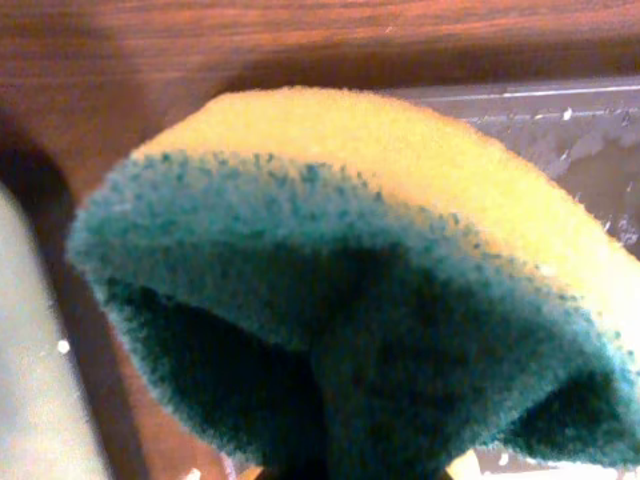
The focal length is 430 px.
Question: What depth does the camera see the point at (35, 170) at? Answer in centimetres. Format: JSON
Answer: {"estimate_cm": 19.3}

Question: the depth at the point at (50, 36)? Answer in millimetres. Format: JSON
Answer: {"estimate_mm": 172}

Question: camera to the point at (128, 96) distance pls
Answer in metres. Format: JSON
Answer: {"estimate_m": 0.180}

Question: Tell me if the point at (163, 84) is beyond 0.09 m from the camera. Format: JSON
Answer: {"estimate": true}

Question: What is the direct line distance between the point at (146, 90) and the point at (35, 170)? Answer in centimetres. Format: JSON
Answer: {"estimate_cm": 6.1}

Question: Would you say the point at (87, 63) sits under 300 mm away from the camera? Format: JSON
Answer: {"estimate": true}

